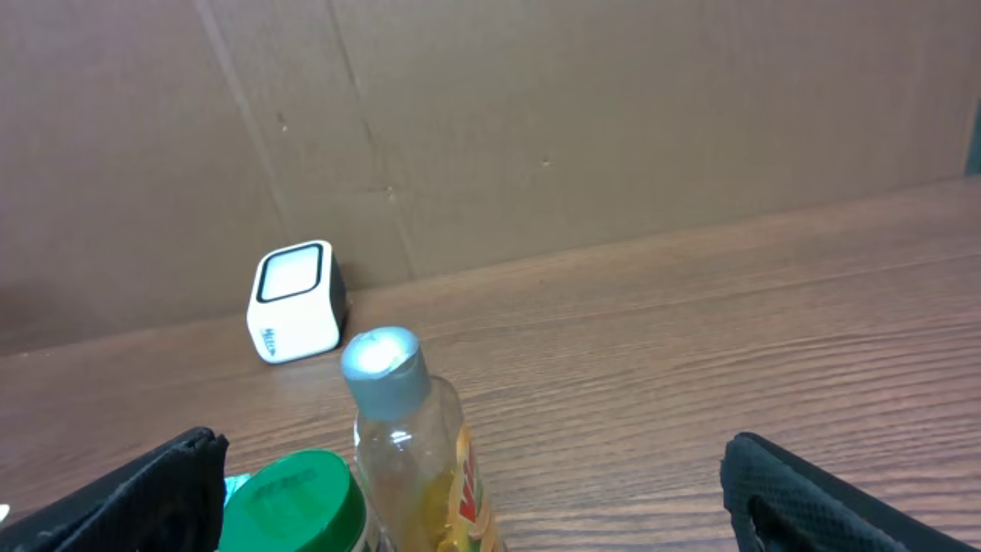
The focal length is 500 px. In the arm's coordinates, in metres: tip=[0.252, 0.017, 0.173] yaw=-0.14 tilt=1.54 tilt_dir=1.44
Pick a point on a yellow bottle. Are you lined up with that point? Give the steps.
Yellow bottle: at (414, 450)
Spot straight below the gripper: below the image
Error right in the image ≈ -0.044 m
Error up in the image ≈ 0.074 m
Image right, in the arm's axes = (cos(yaw), sin(yaw)) = (cos(-0.14), sin(-0.14)) = (0.990, -0.140)
Image up, in the arm's axes = (-sin(yaw), cos(yaw)) = (0.140, 0.990)
Move = error right · image right + error up · image up = -0.044 · (0.990, -0.140) + 0.074 · (0.140, 0.990) = (-0.033, 0.079) m
Goal = tip + move = (0.252, 0.017) + (-0.033, 0.079) = (0.219, 0.096) m
Length of the move = √((-0.033)² + 0.079²) = 0.086 m
Lined up (within 0.02 m)? 0.086 ≥ 0.02, so no
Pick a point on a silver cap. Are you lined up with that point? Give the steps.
Silver cap: at (383, 362)
Spot straight below the gripper: below the image
Error right in the image ≈ -0.046 m
Error up in the image ≈ 0.080 m
Image right, in the arm's axes = (cos(yaw), sin(yaw)) = (cos(-0.14), sin(-0.14)) = (0.990, -0.140)
Image up, in the arm's axes = (-sin(yaw), cos(yaw)) = (0.140, 0.990)
Move = error right · image right + error up · image up = -0.046 · (0.990, -0.140) + 0.080 · (0.140, 0.990) = (-0.034, 0.086) m
Goal = tip + move = (0.252, 0.017) + (-0.034, 0.086) = (0.218, 0.103) m
Length of the move = √((-0.034)² + 0.086²) = 0.092 m
Lined up (within 0.02 m)? 0.092 ≥ 0.02, so no
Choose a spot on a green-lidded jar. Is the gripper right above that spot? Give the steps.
Green-lidded jar: at (298, 511)
Spot straight below the gripper: below the image
Error right in the image ≈ -0.116 m
Error up in the image ≈ 0.089 m
Image right, in the arm's axes = (cos(yaw), sin(yaw)) = (cos(-0.14), sin(-0.14)) = (0.990, -0.140)
Image up, in the arm's axes = (-sin(yaw), cos(yaw)) = (0.140, 0.990)
Move = error right · image right + error up · image up = -0.116 · (0.990, -0.140) + 0.089 · (0.140, 0.990) = (-0.102, 0.104) m
Goal = tip + move = (0.252, 0.017) + (-0.102, 0.104) = (0.150, 0.121) m
Length of the move = √((-0.102)² + 0.104²) = 0.146 m
Lined up (within 0.02 m)? 0.146 ≥ 0.02, so no
